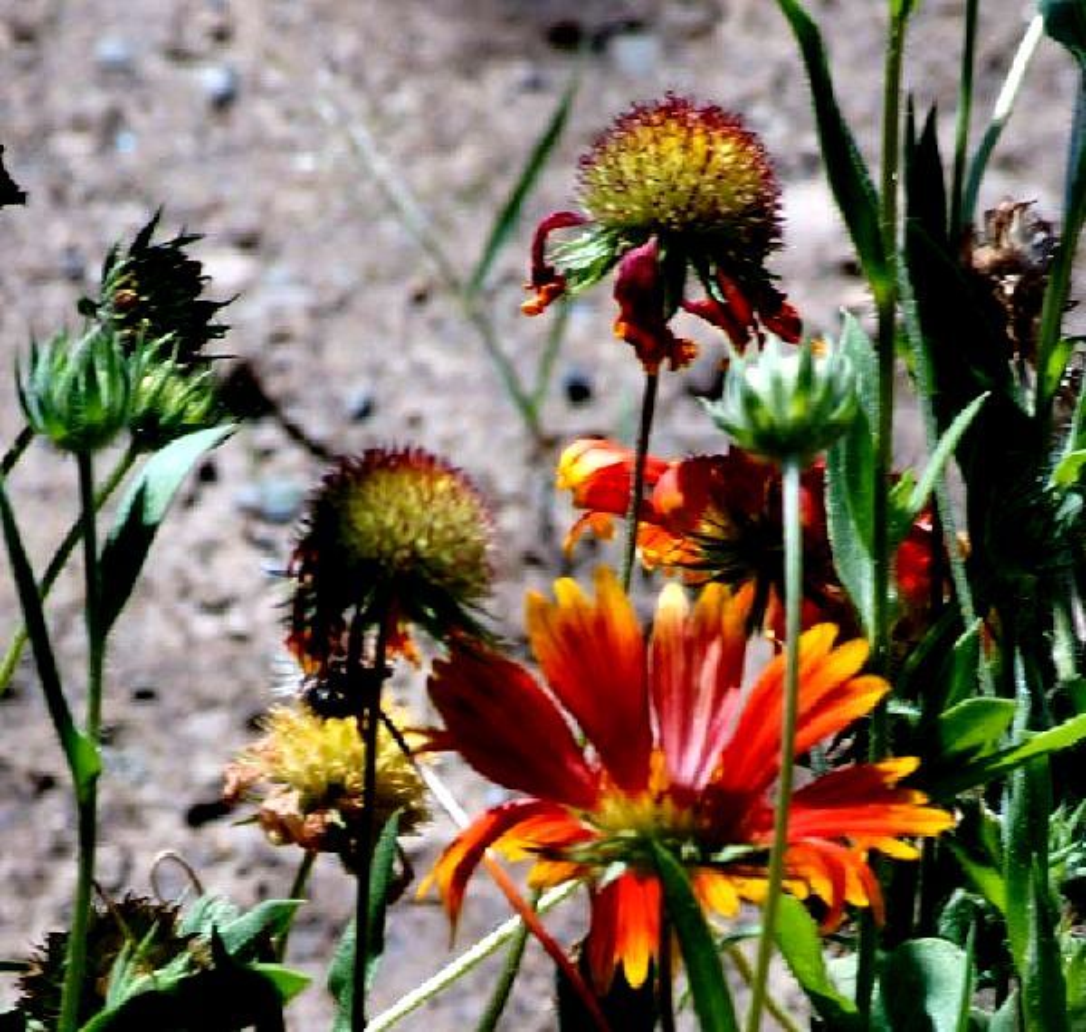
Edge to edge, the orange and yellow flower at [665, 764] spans three inches.
